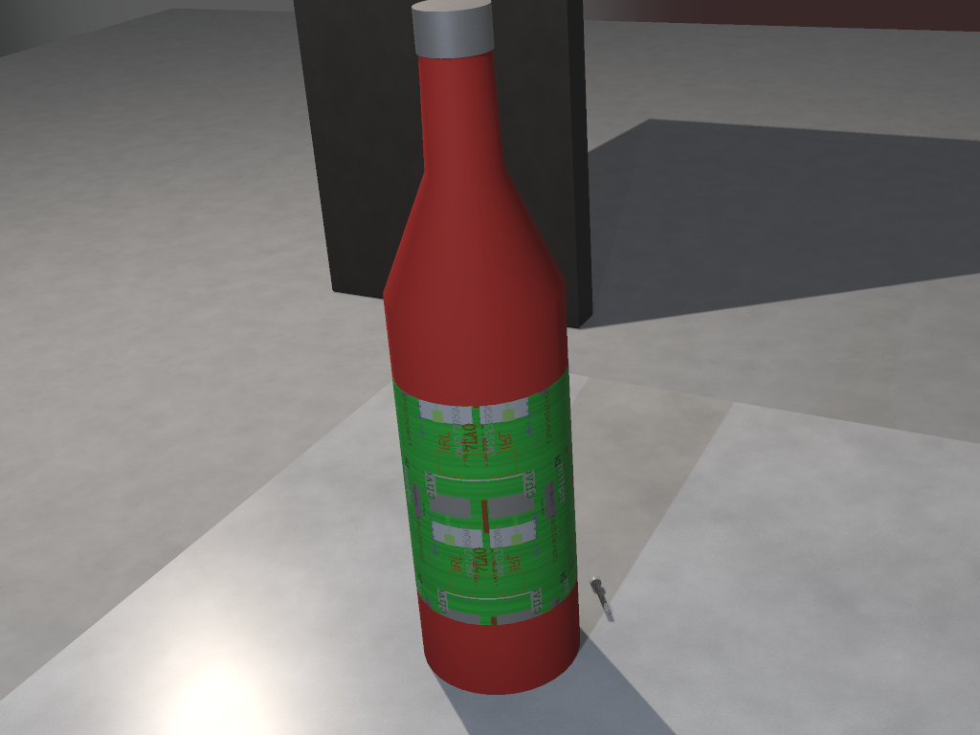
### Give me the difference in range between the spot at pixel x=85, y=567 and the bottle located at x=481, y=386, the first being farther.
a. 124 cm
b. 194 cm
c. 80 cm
a. 124 cm

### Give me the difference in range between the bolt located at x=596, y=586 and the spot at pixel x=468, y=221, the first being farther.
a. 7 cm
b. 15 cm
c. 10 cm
b. 15 cm

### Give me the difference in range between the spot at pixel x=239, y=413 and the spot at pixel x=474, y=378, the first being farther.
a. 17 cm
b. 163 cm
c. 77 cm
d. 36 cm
b. 163 cm

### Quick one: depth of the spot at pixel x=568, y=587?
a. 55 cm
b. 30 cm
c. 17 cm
a. 55 cm

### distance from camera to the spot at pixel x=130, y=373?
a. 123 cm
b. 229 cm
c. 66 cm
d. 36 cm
b. 229 cm

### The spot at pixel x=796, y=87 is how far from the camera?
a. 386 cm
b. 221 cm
a. 386 cm

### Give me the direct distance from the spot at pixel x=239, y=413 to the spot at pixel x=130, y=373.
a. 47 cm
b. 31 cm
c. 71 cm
b. 31 cm

